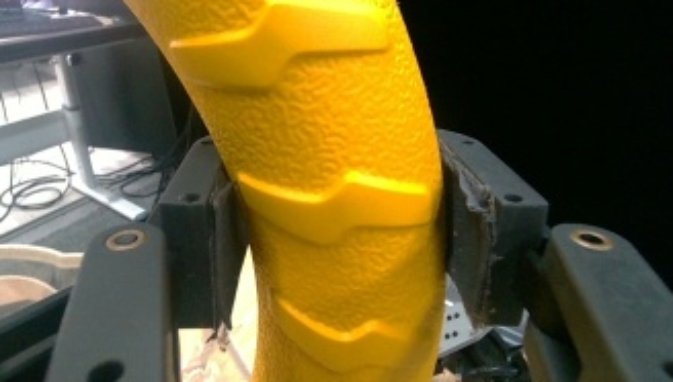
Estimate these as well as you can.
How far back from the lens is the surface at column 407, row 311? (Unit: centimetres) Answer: Maybe 9.2 cm.
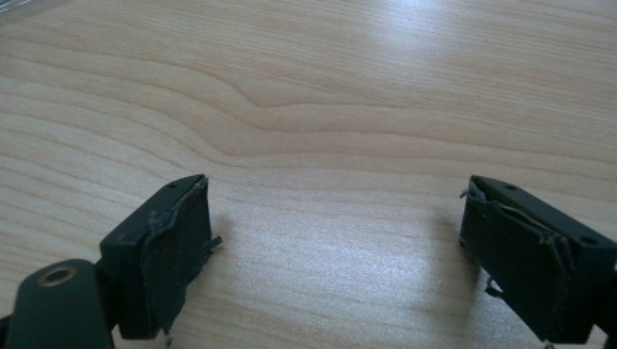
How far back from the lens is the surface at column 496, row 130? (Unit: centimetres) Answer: Maybe 14.8 cm.
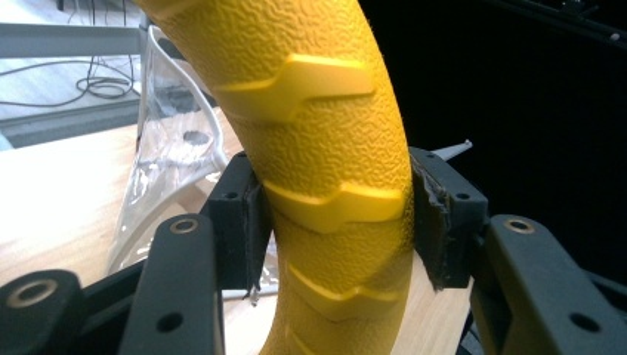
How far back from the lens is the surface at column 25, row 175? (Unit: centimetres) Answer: Maybe 41.5 cm.
